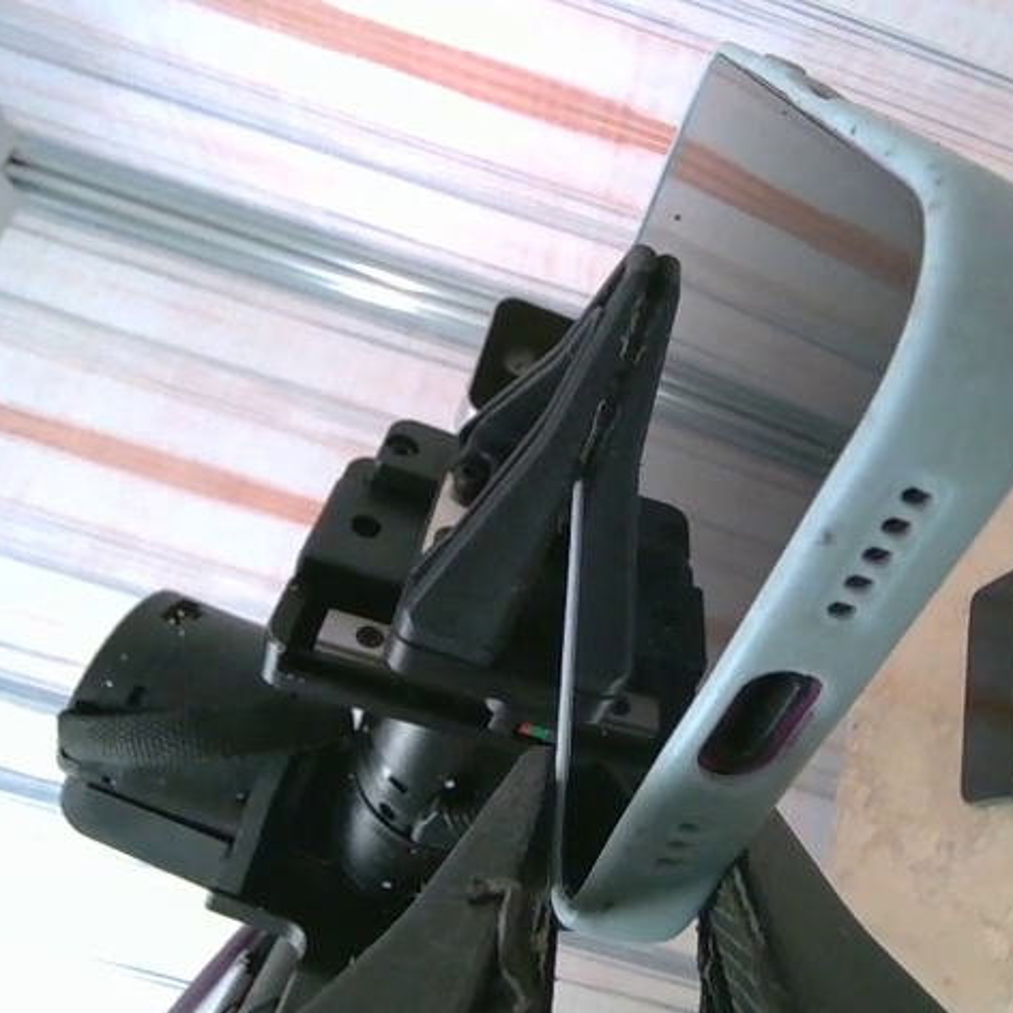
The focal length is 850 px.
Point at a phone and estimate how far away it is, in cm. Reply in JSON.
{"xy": [1001, 606], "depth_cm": 55.3}
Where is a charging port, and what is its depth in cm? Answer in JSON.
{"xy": [771, 707], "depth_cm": 6.8}
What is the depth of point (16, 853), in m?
0.69
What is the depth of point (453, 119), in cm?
66.6
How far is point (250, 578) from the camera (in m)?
0.79
